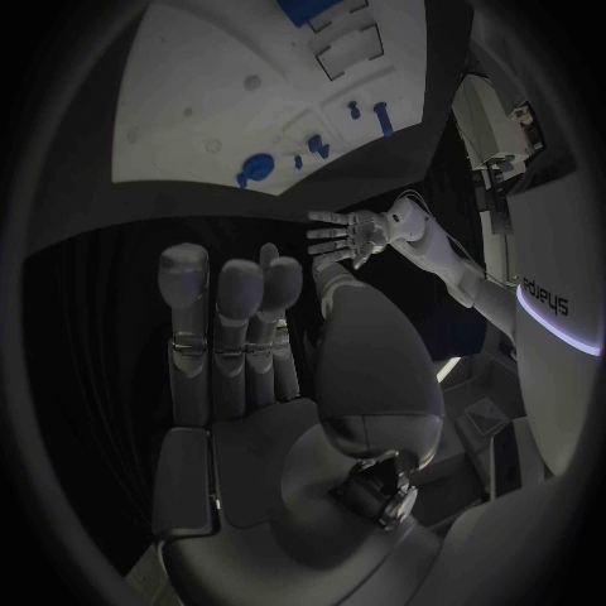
Compute the depth of the spot at (390, 176) in camera coordinates.
A) 32.5 cm
B) 48.1 cm
B)
Report the point-to-point distance between the spot at (284, 192) and the spot at (231, 125).
A) 58.1 cm
B) 6.8 cm
C) 13.9 cm
D) 28.4 cm
D)
Ranking the spot at (181, 171) and the spot at (231, 125) by distance from the camera, which comes out farther?
A) the spot at (181, 171)
B) the spot at (231, 125)
A)
Seen from the camera, which is farther off, the spot at (369, 134) or the spot at (215, 188)?
A) the spot at (369, 134)
B) the spot at (215, 188)
B)
Work out how far the spot at (284, 192) is from the camera's viewpoint.
A) 9.6 cm
B) 44.3 cm
C) 20.6 cm
D) 4.5 cm
B)
